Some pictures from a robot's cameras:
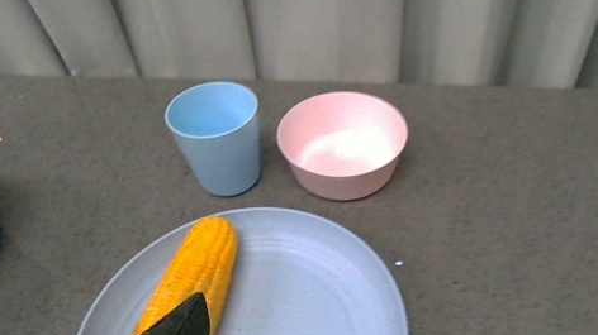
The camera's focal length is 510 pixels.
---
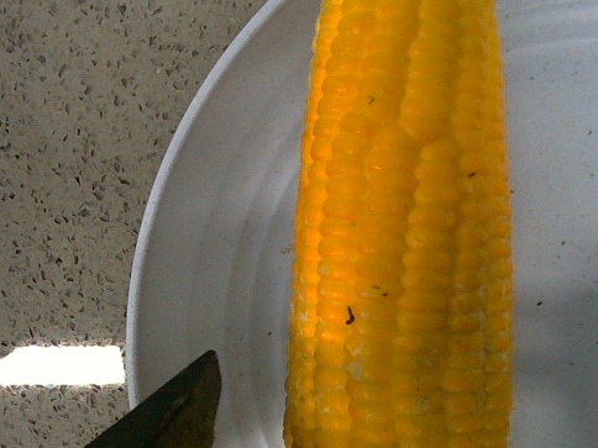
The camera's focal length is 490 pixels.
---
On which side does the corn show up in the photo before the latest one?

Left.

